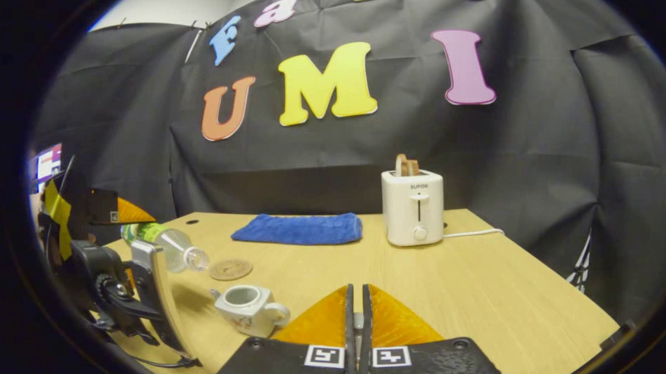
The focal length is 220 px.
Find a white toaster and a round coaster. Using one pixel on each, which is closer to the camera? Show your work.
White toaster: pixel (411, 191), depth ≈ 43.2 cm
Round coaster: pixel (230, 268), depth ≈ 35.1 cm
Compare the depths: 35.1 < 43.2
Answer: round coaster
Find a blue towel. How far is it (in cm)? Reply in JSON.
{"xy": [305, 230], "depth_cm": 55.1}
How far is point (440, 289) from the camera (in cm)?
28.3
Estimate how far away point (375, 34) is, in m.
0.603
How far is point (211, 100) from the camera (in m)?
0.804
